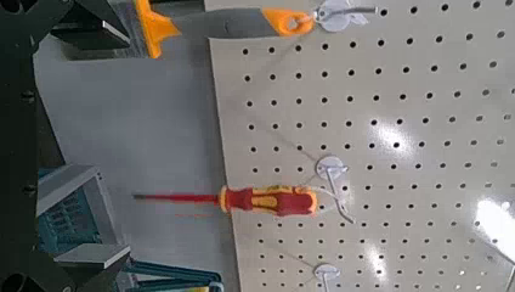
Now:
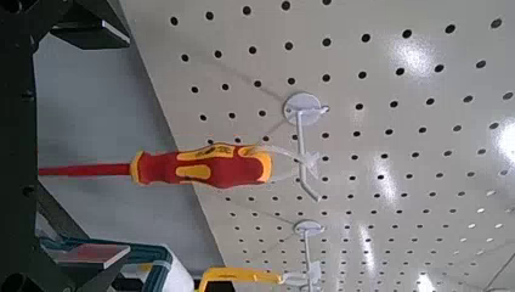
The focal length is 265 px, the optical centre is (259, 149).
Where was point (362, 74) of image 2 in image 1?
[372, 145]
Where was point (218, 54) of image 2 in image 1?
[275, 126]
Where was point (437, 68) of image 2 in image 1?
[420, 144]
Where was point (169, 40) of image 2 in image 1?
[243, 115]
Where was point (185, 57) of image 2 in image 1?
[251, 127]
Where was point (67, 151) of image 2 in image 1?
[126, 194]
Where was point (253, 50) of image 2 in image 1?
[299, 125]
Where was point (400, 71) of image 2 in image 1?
[396, 144]
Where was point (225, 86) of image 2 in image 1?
[276, 148]
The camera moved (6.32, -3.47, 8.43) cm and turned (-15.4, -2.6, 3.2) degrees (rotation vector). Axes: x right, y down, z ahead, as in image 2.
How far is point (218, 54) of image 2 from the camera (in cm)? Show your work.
Same point in image 1: (275, 126)
Lens distortion: small
Without the rotation = (275, 126) rotated by (15.4, 2.6, -3.2) degrees = (285, 49)
Shift in x = 285 - 218 = 67 px
Pixels from centre = 285 - 259 = 26 px
Depth = (focal length * move right - pixels from centre * move ahead) / shift = (265 * 6.32 - 26 * 8.43) / 67 = (1674.8 - 219.18) / 67 = 1455.62 / 67 = 21.7 cm
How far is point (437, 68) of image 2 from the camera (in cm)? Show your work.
Same point in image 1: (420, 144)
Lens distortion: small
Without the rotation = (420, 144) rotated by (15.4, 2.6, -3.2) degrees = (443, 59)
Shift in y = 59 - 68 = -9 px, too small to triangulate
Depth by eye: about 20.5 cm
